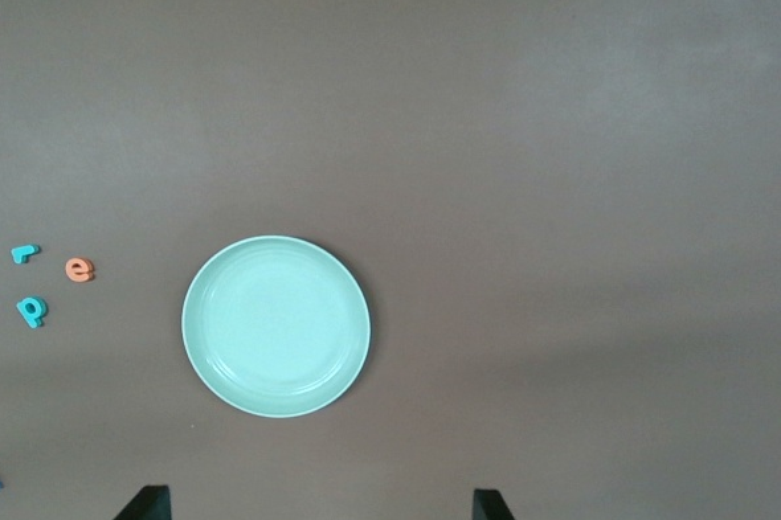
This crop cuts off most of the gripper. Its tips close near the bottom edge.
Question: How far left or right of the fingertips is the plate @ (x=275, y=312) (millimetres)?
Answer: left 78

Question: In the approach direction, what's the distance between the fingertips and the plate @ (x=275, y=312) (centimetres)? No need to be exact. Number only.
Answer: 40

